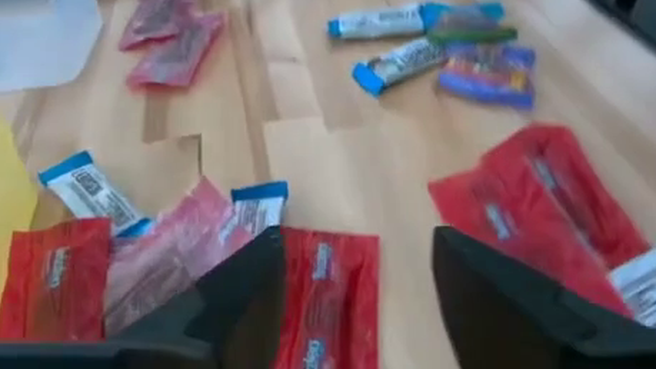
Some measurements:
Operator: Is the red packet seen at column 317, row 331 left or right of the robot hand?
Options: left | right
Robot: left
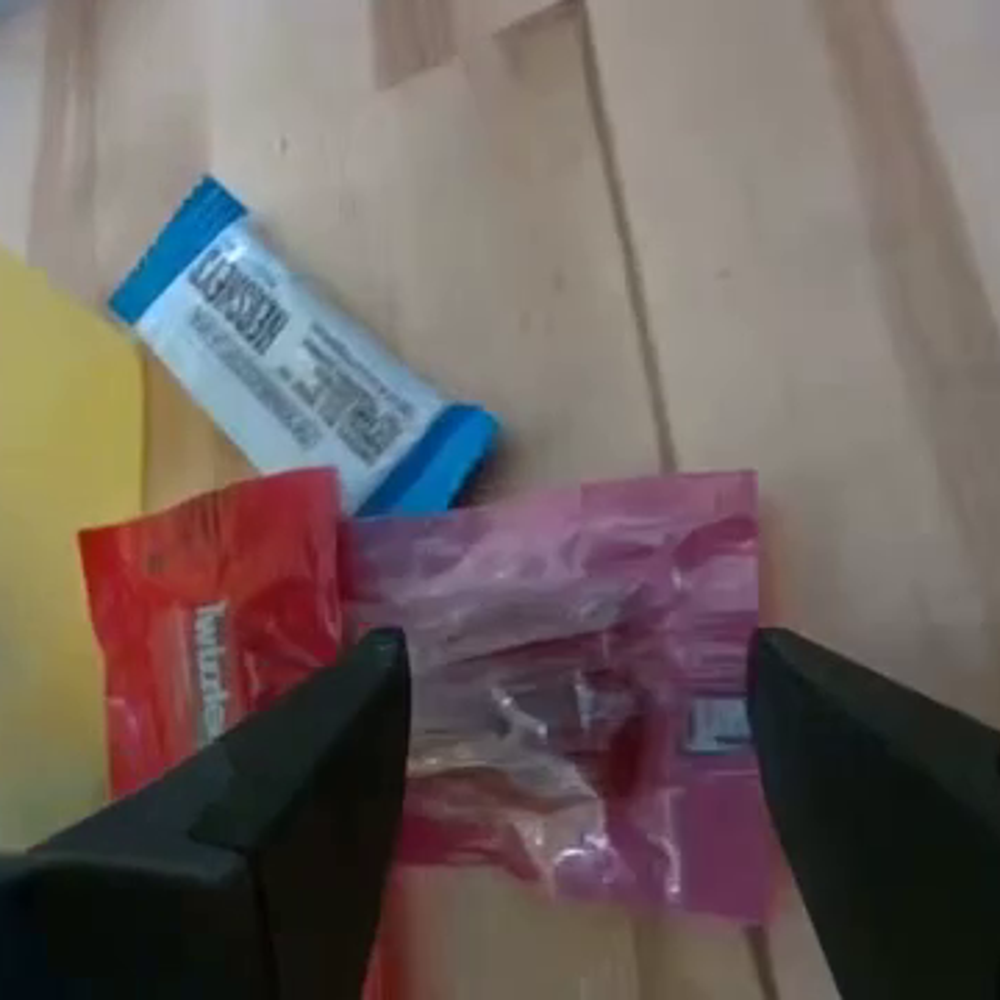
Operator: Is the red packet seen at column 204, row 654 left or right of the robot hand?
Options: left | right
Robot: left
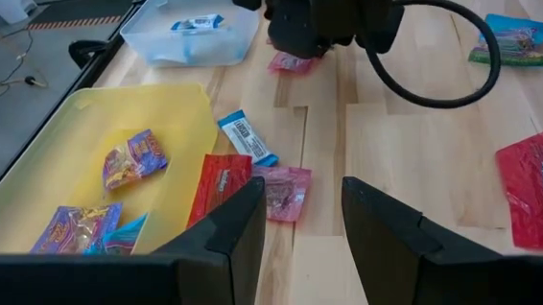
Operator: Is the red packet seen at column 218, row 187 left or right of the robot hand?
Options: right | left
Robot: left
